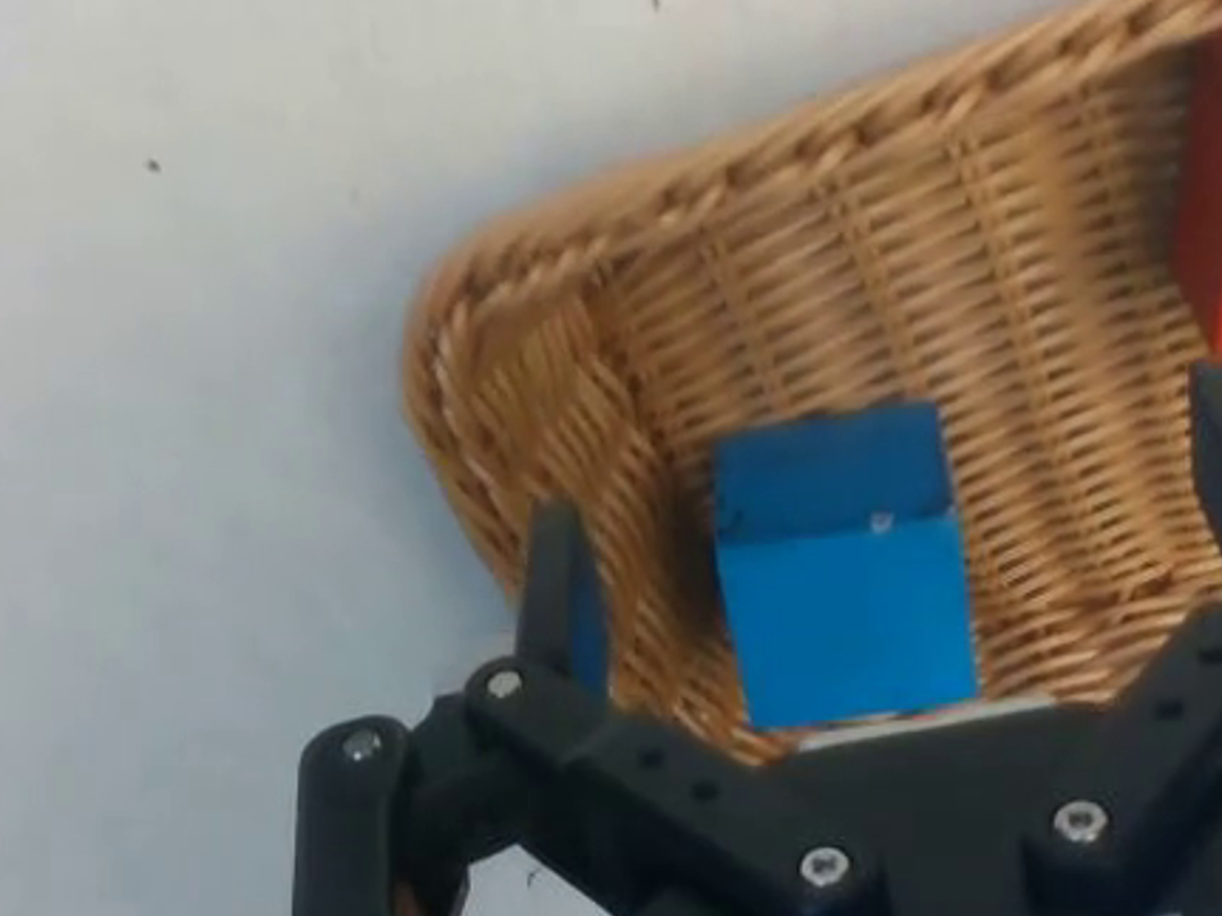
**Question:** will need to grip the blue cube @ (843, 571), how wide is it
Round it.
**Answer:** 5 centimetres.

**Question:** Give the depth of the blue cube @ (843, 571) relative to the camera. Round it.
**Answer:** 35 centimetres.

